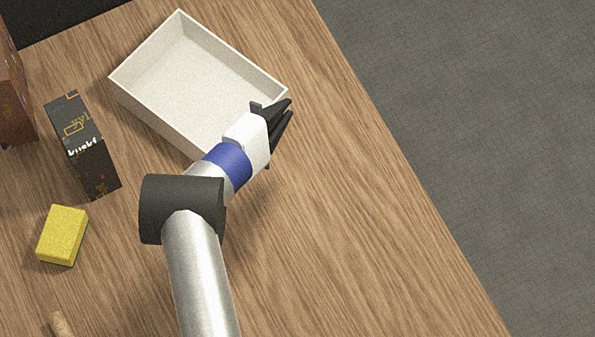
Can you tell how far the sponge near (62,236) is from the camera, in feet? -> approximately 7ft
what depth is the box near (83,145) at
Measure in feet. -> approximately 7ft
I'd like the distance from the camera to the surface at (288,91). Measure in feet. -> approximately 8ft
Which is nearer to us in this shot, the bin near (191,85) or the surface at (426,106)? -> the bin near (191,85)
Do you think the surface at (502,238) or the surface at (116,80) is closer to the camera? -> the surface at (116,80)
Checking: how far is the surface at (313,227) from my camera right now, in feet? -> approximately 8ft
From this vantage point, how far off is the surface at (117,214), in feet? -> approximately 8ft
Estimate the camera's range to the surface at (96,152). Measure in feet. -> approximately 7ft
